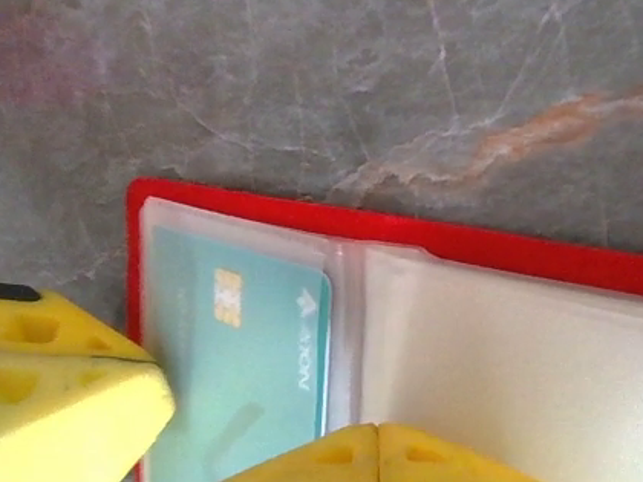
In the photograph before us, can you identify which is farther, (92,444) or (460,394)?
(92,444)

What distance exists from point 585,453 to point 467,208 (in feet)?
0.133

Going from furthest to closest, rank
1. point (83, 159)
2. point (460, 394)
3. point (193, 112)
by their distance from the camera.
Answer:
point (83, 159), point (193, 112), point (460, 394)

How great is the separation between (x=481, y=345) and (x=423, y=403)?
1.5cm

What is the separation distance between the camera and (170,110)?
0.469ft

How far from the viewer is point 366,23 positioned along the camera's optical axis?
10.4 centimetres

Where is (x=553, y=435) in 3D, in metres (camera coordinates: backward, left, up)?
(-0.083, -0.033, -0.028)

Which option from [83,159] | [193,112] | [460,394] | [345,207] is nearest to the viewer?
[460,394]

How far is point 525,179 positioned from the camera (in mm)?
89

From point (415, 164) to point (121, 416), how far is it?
7.8 cm

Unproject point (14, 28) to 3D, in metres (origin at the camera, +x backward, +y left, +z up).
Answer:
(-0.186, 0.091, 0.064)

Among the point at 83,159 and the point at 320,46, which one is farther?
the point at 83,159

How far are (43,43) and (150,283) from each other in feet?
0.275

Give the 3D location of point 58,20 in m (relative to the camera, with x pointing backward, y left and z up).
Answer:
(-0.169, 0.071, 0.060)

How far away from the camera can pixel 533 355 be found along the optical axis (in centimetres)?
8.4

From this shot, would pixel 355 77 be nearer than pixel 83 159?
Yes

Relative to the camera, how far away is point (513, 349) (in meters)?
0.086

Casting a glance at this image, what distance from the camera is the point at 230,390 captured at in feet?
0.417

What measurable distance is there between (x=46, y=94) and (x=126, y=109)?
39 mm

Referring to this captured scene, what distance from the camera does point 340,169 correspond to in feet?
0.369

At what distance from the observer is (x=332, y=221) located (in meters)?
0.112

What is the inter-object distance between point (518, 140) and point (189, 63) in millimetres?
80

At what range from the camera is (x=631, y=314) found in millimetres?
75
